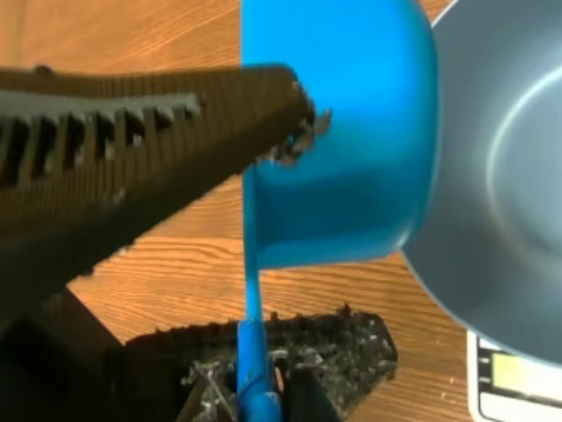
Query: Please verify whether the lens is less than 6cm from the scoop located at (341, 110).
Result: No
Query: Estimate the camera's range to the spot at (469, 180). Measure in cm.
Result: ~27.5cm
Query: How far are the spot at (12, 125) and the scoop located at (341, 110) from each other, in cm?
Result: ~7.0cm
